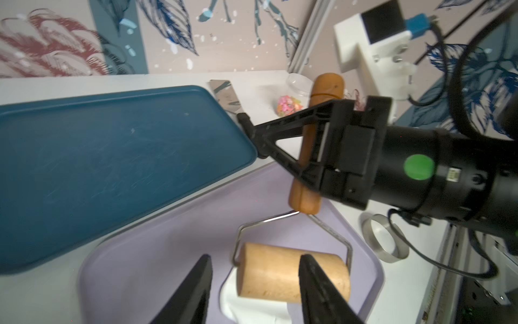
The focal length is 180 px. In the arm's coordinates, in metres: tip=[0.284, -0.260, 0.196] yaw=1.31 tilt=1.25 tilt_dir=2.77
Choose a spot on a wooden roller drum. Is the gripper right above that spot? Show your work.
Wooden roller drum: at (280, 274)
Where the gripper would land: (211, 309)
Error right in the image ~ 0.035 m
Error up in the image ~ 0.007 m
Image right, in the arm's axes = (cos(yaw), sin(yaw)) = (cos(1.31), sin(1.31)) = (0.258, 0.966)
Image up, in the arm's axes = (-sin(yaw), cos(yaw)) = (-0.966, 0.258)
Move = error right * image right + error up * image up = 0.035 * (0.258, 0.966) + 0.007 * (-0.966, 0.258) = (0.002, 0.036) m
Target = tip + move = (0.284, -0.260) + (0.002, 0.036) = (0.286, -0.224) m
Length of the move = sqrt(0.002**2 + 0.036**2) = 0.036 m
Lined up (within 0.02 m)? 0.036 >= 0.02, so no
